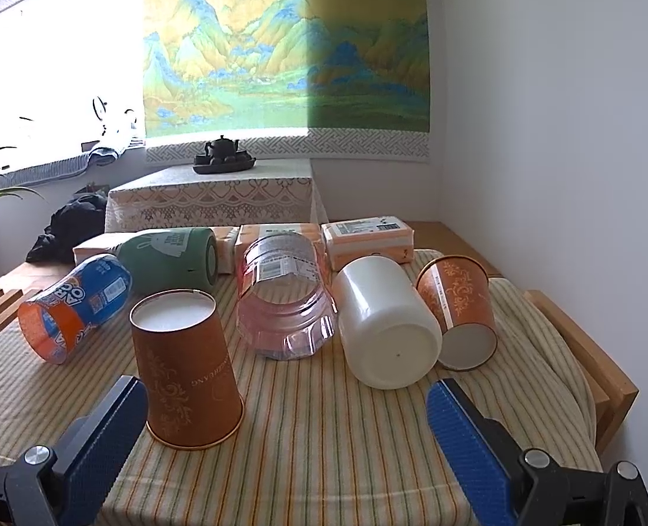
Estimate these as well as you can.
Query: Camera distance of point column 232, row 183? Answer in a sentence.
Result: The distance from the camera to point column 232, row 183 is 1.11 m.
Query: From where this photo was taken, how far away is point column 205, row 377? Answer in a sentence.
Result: In this image, the depth of point column 205, row 377 is roughly 0.19 m.
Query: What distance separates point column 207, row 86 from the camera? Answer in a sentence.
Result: Along the camera's viewing axis, point column 207, row 86 is 1.61 m out.
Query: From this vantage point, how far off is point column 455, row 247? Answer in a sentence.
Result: Seen from the camera, point column 455, row 247 lies at a depth of 1.56 m.
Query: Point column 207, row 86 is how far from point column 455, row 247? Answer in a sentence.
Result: The 3D distance between point column 455, row 247 and point column 207, row 86 comes to 1.42 m.
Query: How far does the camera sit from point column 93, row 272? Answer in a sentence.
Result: From the lens, point column 93, row 272 is about 0.31 m away.
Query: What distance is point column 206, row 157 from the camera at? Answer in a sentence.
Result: Point column 206, row 157 sits 1.31 m from the camera.
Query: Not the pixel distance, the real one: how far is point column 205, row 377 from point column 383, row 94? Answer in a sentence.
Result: Between point column 205, row 377 and point column 383, row 94, the distance is 1.78 m.
